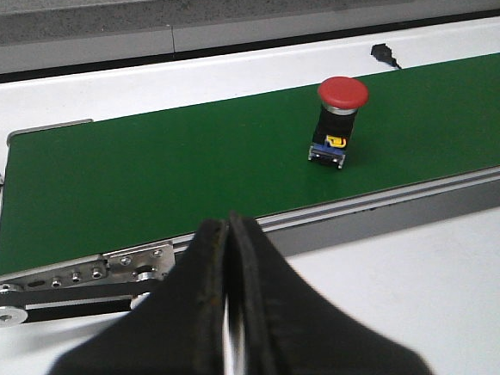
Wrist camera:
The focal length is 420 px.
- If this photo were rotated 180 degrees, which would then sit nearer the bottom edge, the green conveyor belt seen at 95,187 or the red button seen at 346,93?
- the red button
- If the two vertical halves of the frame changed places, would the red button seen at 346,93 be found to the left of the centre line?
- yes
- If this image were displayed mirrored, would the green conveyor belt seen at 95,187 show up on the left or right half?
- right
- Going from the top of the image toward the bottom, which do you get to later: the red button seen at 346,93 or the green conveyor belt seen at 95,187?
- the green conveyor belt
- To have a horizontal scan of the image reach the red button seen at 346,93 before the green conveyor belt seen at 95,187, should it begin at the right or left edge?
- right
